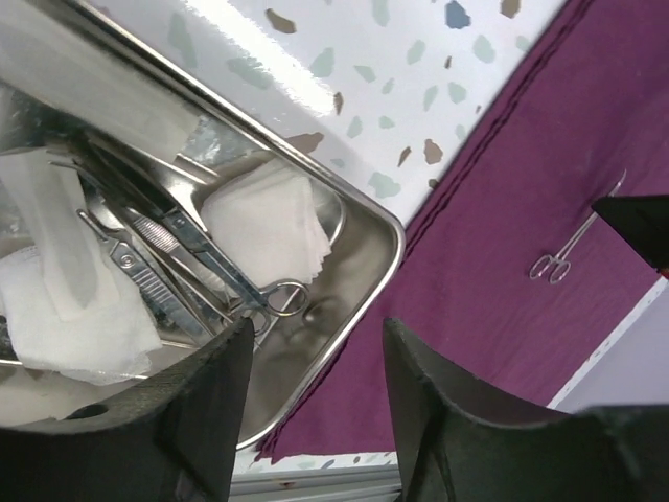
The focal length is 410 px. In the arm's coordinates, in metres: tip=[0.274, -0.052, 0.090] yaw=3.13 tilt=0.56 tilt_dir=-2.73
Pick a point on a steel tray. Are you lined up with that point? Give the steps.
Steel tray: pixel (389, 256)
Where the gripper would land: (254, 236)
Offset right in the picture ≈ 0.062 m
Offset up in the picture ≈ -0.018 m
Picture right, in the arm's axes = (cos(yaw), sin(yaw)) = (cos(3.13), sin(3.13)) = (-1.000, 0.012)
Picture up, in the arm's axes = (-sin(yaw), cos(yaw)) = (-0.012, -1.000)
Move = offset right * picture right + offset up * picture up = 0.062 * (-1.000, 0.012) + (-0.018) * (-0.012, -1.000) = (-0.062, 0.019) m
New position = tip + move = (0.274, -0.052) + (-0.062, 0.019) = (0.212, -0.033) m
Length of the move = sqrt((-0.062)^2 + 0.019^2) = 0.065 m
Lined up (within 0.02 m)? 0.065 >= 0.02, so no
